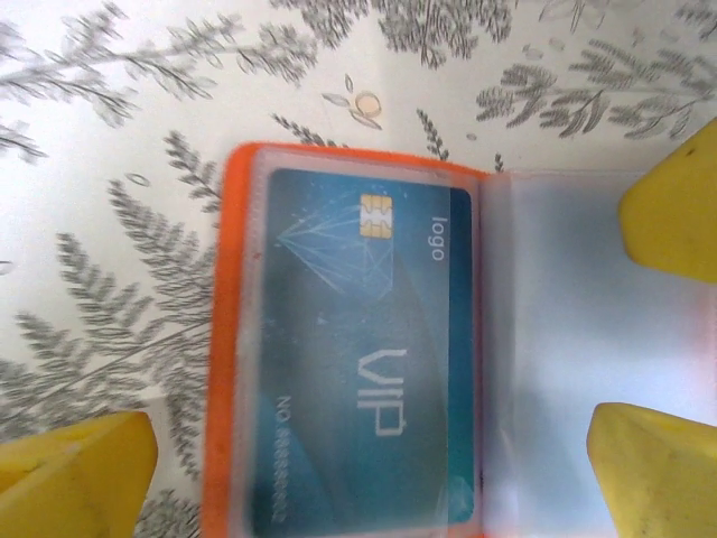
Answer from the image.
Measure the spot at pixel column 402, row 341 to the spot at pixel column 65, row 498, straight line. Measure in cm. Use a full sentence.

distance from the spot at pixel column 402, row 341 to the spot at pixel column 65, row 498 is roughly 7.3 cm

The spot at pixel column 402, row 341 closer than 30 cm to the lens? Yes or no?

Yes

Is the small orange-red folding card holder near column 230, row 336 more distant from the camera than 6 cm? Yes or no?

Yes

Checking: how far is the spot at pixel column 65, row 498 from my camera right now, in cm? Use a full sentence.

The spot at pixel column 65, row 498 appears at a camera distance of 6.9 cm.

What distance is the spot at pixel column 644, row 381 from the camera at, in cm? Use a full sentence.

The spot at pixel column 644, row 381 lies at roughly 11.9 cm from the camera.

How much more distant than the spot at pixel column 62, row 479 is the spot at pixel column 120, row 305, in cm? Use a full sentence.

From the camera, the spot at pixel column 120, row 305 is more distant than the spot at pixel column 62, row 479 by 4.1 cm.

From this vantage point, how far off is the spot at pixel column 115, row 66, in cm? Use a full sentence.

The camera sees the spot at pixel column 115, row 66 at a depth of 11.8 cm.

